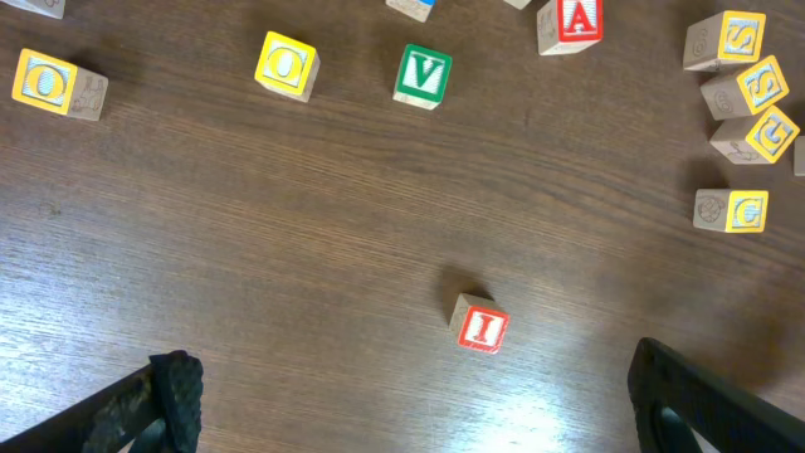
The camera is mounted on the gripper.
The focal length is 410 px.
<question>lateral/vertical alignment correction for the block @ 289,63
A. left by 6.8 centimetres, then down by 5.3 centimetres B. right by 6.8 centimetres, then down by 5.3 centimetres C. right by 6.8 centimetres, then up by 5.3 centimetres D. left by 6.8 centimetres, then up by 5.3 centimetres</question>
<answer>D.</answer>
<question>How far ahead of the fingertips is the block @ 289,63, measured along the gripper's pointing direction?
A. 19.6 centimetres B. 12.0 centimetres</question>
<answer>A.</answer>
